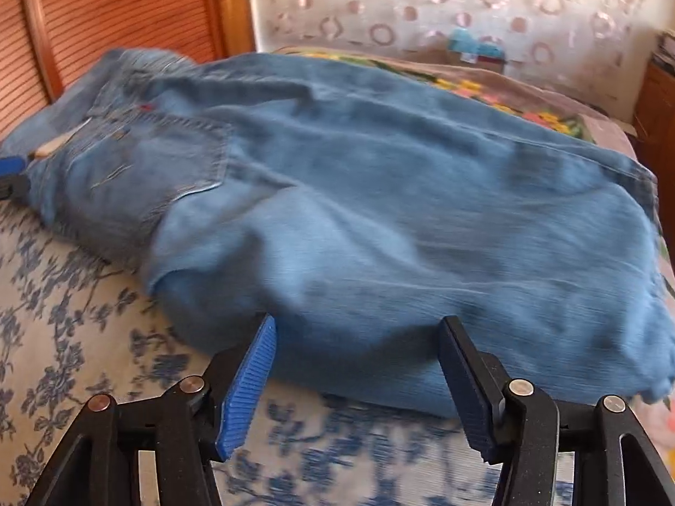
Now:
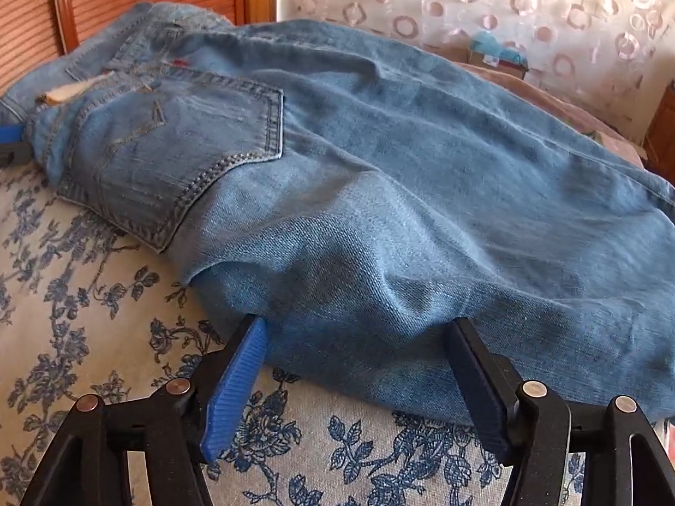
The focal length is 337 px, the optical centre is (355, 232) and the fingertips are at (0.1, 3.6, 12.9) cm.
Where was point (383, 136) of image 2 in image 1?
[317, 153]
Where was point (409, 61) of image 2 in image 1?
[347, 78]
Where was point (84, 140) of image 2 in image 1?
[69, 186]
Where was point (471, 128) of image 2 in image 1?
[406, 132]
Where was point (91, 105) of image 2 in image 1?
[73, 155]
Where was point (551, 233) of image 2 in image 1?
[482, 222]
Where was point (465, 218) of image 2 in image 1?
[393, 217]
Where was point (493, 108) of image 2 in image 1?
[430, 110]
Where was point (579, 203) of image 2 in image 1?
[522, 189]
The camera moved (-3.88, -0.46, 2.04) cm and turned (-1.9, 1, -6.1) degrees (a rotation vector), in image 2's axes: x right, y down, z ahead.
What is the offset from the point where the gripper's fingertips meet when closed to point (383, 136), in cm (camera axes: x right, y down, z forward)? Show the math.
Same point in image 1: (317, 153)
Lens distortion: small
Corrected for the turn = (317, 153) rotated by (1.9, -1, 6.1) degrees = (320, 137)
Parallax in x = 320 - 383 = -63 px
Pixels from centre = 320 - 355 = -35 px
Depth = (focal length * move right - pixels from centre * move ahead) / parallax = (337 * (-3.88) - (-35) * 2.04) / (-63) = (-1307.56 - (-71.4)) / (-63) = -1236.16 / (-63) = 19.6 cm
Right of the camera: about 1.7 cm
Down from the camera: about -5.8 cm
Offset = (right, down, depth) - fingertips = (1.7, -5.8, 19.6) - (0.1, 3.6, 12.9) = (1.6, -9.4, 6.7) cm
Between the fingers? no
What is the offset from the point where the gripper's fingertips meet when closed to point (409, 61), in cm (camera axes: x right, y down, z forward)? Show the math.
Same point in image 1: (347, 78)
Lens distortion: too large to triangulate
Depth by eye: about 23.0 cm
Right of the camera: about 4.1 cm
Down from the camera: about -13.0 cm
Offset = (right, down, depth) - fingertips = (4.1, -13.0, 23.0) - (0.1, 3.6, 12.9) = (4.0, -16.6, 10.1) cm
Between the fingers? no
